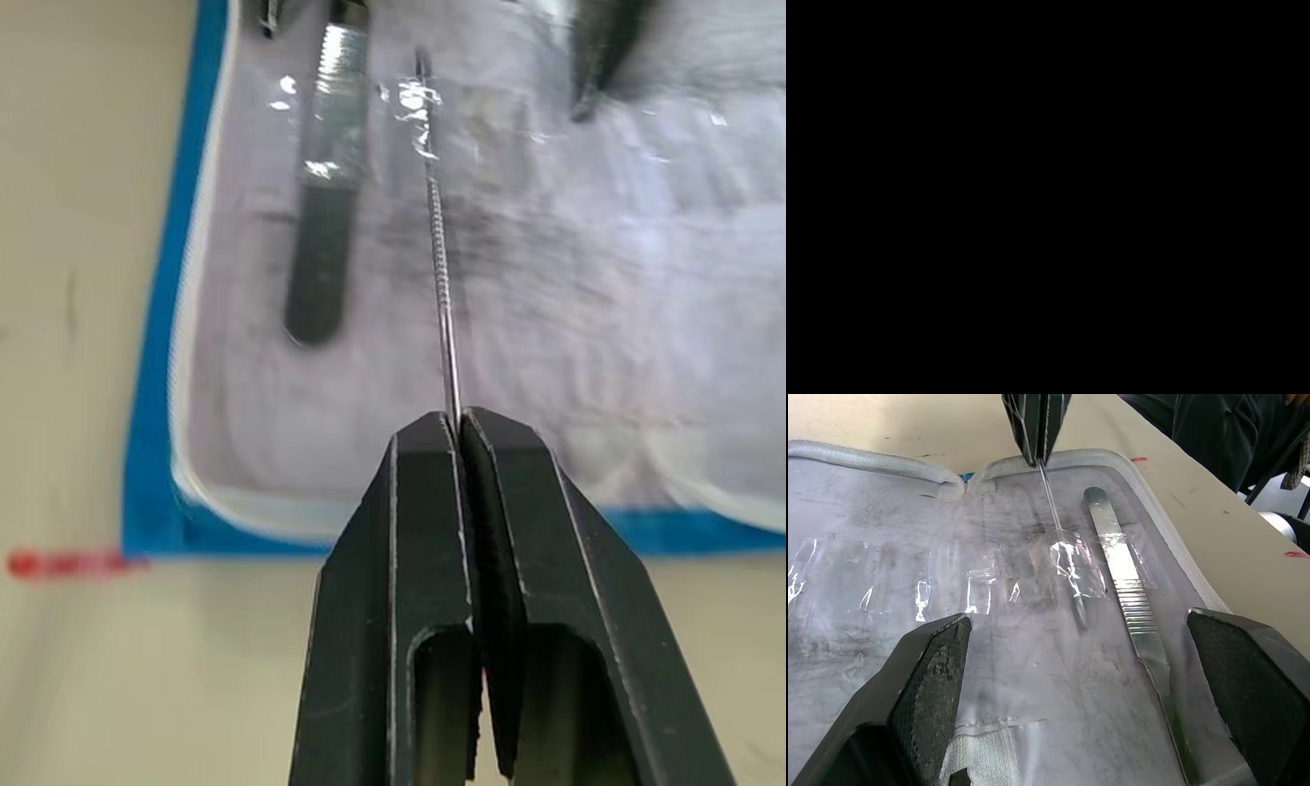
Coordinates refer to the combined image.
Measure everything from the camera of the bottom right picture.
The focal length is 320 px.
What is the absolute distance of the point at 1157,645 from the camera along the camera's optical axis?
0.099 meters

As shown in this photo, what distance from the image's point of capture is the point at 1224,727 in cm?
8.2

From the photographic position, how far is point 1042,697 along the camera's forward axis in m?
0.086

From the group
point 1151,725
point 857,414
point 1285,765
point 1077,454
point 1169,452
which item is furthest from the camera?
point 857,414

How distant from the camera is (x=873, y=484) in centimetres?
14.4

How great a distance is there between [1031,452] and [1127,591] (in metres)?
0.079

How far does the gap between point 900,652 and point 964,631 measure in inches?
0.98

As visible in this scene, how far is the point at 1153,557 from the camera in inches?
4.84

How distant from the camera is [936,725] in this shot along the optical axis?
71mm

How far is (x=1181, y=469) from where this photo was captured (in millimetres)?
180

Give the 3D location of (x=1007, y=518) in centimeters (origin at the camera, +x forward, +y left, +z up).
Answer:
(13.6, 1.8, 3.0)

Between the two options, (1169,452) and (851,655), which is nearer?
(851,655)

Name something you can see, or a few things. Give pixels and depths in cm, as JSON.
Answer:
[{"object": "thin probe", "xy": [1050, 495], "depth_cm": 14.6}, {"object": "flat handle", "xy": [1131, 614], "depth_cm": 10.6}]

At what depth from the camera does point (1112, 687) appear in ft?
0.295

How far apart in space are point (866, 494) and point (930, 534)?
40 millimetres

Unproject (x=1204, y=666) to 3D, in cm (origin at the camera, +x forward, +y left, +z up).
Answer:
(9.1, -4.3, -2.2)

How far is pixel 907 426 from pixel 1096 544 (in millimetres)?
180

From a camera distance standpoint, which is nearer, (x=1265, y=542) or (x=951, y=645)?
(x=951, y=645)
